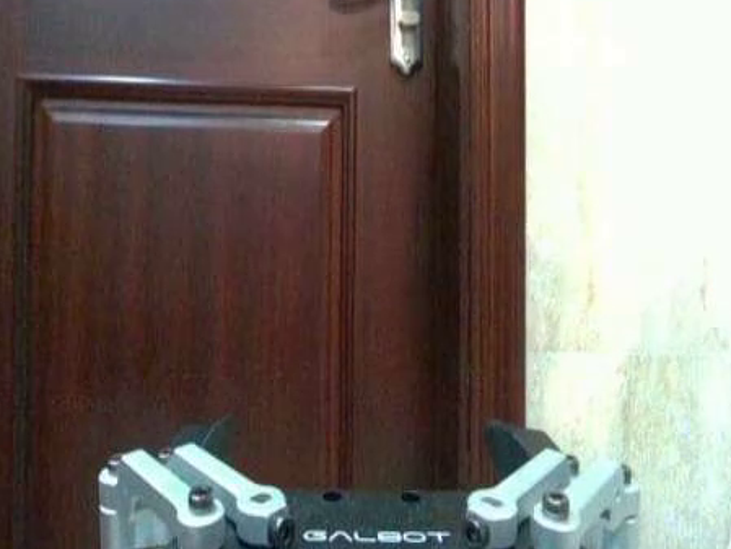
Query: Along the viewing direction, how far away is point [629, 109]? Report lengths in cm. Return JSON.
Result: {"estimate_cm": 68.5}
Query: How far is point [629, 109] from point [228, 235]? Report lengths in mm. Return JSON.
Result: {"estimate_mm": 532}
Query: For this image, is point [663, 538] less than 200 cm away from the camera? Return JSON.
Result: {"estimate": true}
